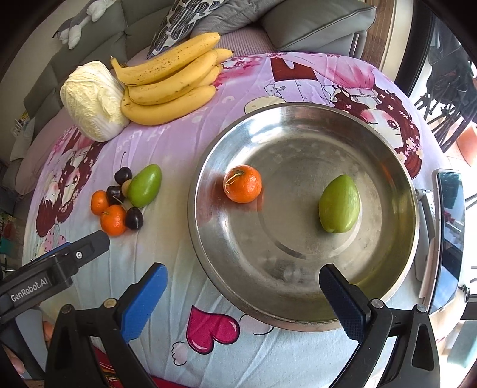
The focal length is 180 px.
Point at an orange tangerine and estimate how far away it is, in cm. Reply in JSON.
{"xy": [243, 184], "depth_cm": 16.6}
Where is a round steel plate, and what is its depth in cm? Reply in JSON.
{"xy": [396, 167], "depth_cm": 14.7}
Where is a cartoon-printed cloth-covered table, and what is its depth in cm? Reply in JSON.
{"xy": [167, 167], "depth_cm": 22.3}
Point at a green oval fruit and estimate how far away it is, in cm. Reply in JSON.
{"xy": [338, 207], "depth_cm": 14.2}
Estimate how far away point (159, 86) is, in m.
0.214
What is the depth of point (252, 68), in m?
0.282
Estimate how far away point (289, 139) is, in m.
0.207
